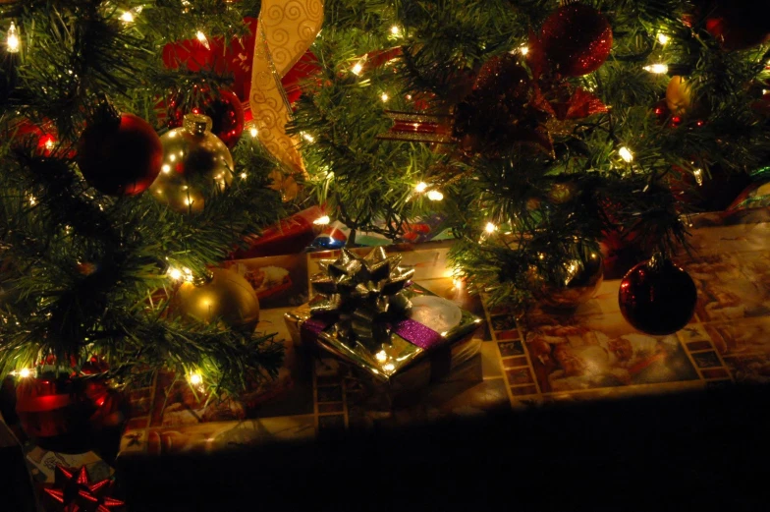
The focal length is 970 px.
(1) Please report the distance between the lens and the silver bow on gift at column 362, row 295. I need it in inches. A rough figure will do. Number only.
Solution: 32
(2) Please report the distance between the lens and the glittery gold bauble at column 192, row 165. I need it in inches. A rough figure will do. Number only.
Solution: 30
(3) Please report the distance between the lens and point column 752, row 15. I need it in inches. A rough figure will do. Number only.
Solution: 29
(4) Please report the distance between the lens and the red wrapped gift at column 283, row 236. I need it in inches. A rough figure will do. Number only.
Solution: 42
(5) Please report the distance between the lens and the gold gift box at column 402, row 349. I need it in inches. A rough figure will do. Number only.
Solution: 31
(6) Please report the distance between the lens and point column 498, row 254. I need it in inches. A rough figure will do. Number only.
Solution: 34
